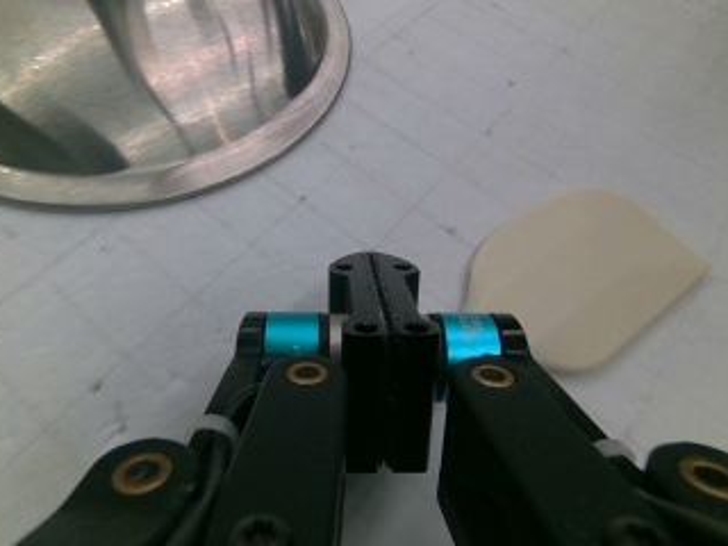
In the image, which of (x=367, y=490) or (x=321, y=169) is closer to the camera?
(x=367, y=490)

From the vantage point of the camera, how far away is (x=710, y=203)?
0.156m

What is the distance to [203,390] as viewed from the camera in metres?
0.102

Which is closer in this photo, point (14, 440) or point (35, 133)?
point (14, 440)

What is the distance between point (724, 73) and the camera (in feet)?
0.634

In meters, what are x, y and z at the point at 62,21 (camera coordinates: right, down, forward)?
(-0.090, -0.075, 0.139)

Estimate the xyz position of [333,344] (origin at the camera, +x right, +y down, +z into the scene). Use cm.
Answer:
(-0.5, 1.1, 7.8)

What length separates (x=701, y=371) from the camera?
0.126 metres

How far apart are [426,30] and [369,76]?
3.5cm

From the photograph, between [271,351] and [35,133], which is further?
[35,133]

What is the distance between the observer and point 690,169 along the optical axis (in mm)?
163

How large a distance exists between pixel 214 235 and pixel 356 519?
72 mm

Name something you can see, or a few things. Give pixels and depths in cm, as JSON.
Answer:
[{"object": "blade", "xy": [581, 283], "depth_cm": 13.3}]

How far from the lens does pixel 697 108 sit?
0.180 meters

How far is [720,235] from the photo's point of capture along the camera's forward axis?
150mm

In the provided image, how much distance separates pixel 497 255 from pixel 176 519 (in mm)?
105

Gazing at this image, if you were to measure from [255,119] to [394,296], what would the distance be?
81 mm

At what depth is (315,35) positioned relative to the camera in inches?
6.41
